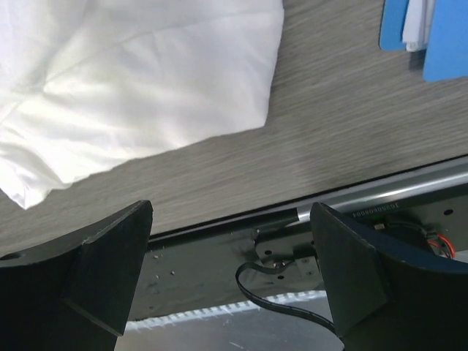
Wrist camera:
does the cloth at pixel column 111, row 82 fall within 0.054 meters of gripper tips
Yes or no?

no

